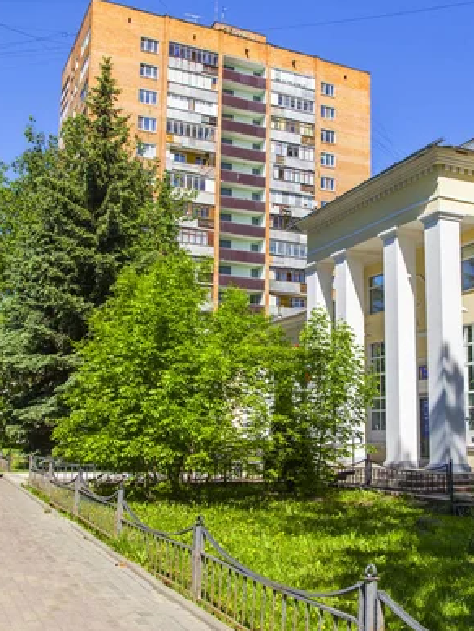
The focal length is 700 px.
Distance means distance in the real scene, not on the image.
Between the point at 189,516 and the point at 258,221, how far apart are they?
4426cm

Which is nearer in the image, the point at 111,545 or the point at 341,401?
the point at 111,545

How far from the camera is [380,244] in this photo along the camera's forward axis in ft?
73.7

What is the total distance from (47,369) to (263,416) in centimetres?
1015

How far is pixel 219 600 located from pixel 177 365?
704cm

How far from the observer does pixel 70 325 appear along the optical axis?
22.4 metres

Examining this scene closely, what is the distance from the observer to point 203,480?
644 inches

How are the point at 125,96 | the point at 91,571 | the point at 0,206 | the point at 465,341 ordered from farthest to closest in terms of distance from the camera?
1. the point at 125,96
2. the point at 0,206
3. the point at 465,341
4. the point at 91,571

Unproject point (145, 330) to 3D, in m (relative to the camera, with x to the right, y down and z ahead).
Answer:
(-1.71, 0.27, 13.31)

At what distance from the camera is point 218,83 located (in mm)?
54094

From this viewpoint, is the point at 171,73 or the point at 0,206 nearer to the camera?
the point at 0,206

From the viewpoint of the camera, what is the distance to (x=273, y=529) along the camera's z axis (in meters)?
10.8

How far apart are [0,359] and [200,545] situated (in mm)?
17679

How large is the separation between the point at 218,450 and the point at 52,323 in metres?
10.7

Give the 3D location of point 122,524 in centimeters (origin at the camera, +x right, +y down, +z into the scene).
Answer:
(-150, 275, 942)

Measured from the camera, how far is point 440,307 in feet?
60.5

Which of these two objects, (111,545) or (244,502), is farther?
(244,502)

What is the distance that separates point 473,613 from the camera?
239 inches

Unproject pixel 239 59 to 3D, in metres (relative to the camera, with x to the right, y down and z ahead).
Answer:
(0.21, -20.32, 55.53)

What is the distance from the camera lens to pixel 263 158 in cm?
5538

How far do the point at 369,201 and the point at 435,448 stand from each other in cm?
817

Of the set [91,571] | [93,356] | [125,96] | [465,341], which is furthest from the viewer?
[125,96]

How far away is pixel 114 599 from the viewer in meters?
6.92
